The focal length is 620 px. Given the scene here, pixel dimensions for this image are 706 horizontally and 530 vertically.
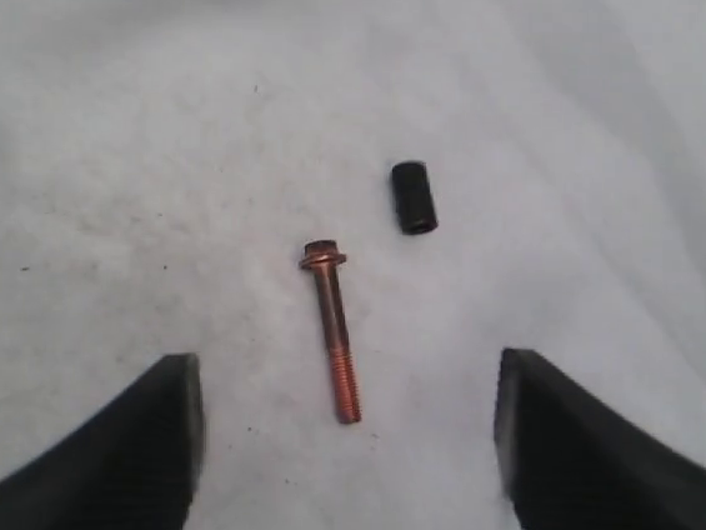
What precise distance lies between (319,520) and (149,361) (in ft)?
0.302

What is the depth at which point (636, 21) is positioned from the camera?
1.563 ft

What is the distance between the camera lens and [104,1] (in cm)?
30.4

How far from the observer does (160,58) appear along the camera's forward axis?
30.8 cm

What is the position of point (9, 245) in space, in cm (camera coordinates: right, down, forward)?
(-12.7, -0.7, 22.8)

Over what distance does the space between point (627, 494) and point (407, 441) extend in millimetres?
225

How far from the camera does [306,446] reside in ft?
0.862

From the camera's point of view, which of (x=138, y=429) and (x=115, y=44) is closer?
(x=138, y=429)

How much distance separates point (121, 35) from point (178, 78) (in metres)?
0.033

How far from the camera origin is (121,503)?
8.2 centimetres

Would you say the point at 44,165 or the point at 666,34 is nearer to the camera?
the point at 44,165

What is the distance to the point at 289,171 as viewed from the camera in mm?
325

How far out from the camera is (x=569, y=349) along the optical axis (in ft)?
1.185

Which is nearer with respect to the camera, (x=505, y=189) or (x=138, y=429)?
(x=138, y=429)

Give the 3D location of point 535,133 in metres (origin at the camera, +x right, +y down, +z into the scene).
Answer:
(0.129, -0.094, 0.437)

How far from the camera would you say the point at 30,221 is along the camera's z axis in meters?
0.235

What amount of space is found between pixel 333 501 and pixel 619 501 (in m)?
0.200

